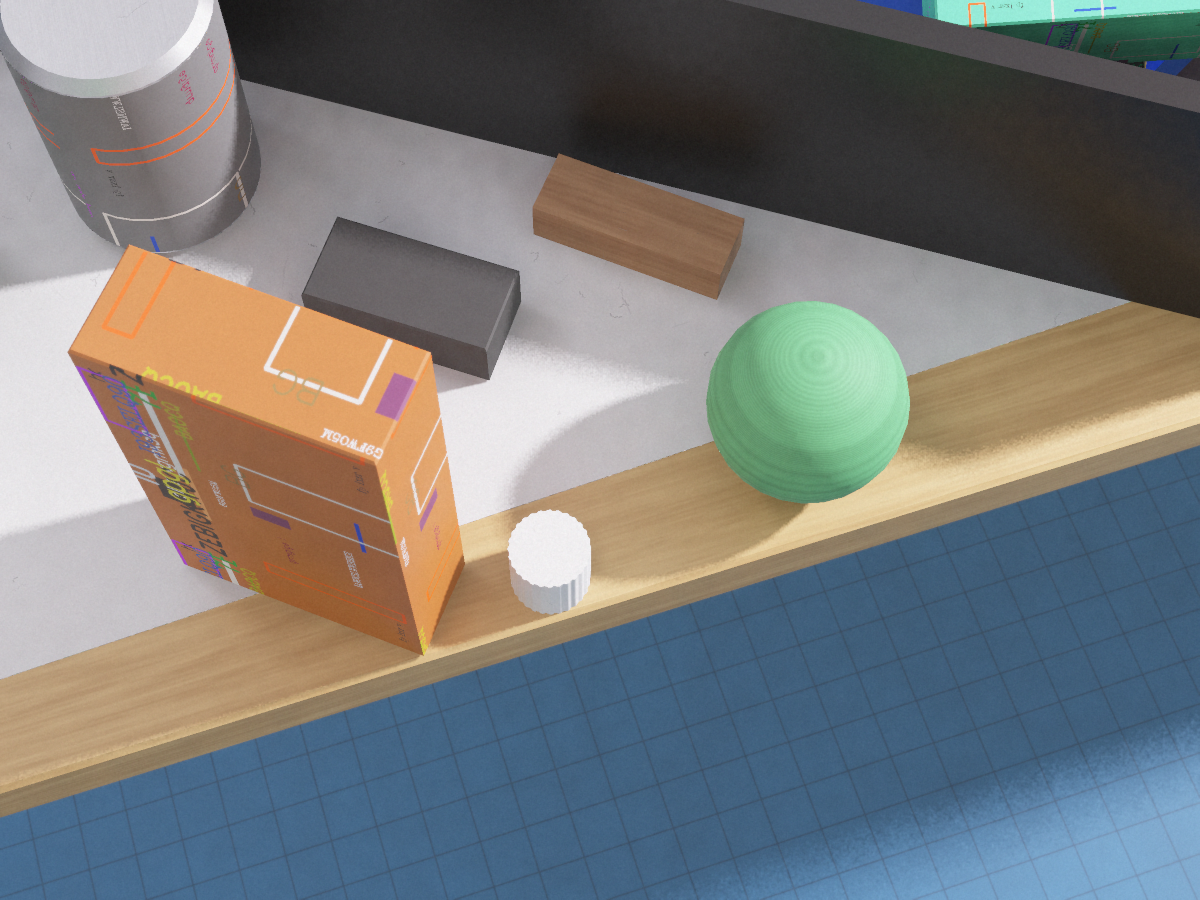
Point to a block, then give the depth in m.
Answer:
[637, 226], 0.694 m

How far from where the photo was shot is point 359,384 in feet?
1.652

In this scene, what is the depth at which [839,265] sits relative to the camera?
2.329 ft

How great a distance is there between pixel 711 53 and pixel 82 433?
26.3 cm

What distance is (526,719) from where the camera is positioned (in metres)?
1.410

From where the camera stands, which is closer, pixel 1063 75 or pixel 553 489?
pixel 1063 75

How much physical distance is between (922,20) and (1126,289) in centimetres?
15.0

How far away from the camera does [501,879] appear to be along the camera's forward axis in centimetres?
136.1

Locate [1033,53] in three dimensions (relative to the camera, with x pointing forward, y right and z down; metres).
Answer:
(0.605, 0.140, -0.128)

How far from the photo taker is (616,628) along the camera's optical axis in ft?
4.725

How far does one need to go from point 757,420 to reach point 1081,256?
0.508 ft

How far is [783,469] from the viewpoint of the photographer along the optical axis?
62.3cm

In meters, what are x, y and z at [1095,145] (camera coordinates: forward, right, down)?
(0.626, 0.166, -0.102)

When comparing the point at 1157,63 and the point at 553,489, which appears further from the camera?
the point at 1157,63

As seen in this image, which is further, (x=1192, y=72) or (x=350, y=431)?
(x=1192, y=72)

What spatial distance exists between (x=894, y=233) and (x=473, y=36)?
17.5cm

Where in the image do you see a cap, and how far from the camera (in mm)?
(549, 561), 631 mm

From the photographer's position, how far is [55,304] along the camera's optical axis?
0.700 metres

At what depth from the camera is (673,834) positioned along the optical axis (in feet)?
4.513
